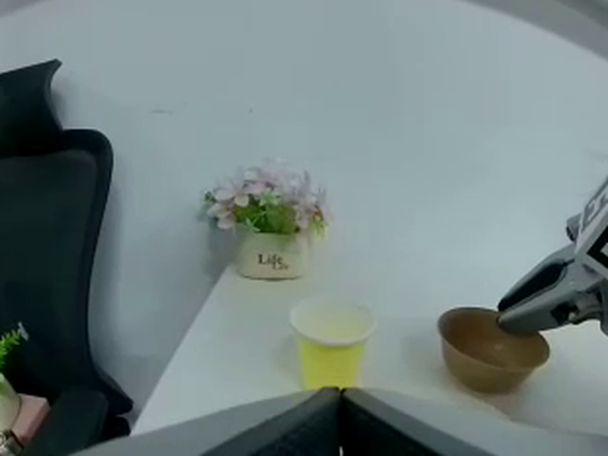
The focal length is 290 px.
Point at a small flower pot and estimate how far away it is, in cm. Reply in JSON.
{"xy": [266, 255], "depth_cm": 47.0}
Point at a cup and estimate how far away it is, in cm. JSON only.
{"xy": [341, 329], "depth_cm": 26.4}
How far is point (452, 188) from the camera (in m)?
0.589
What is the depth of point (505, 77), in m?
0.527
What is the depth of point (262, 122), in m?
0.513
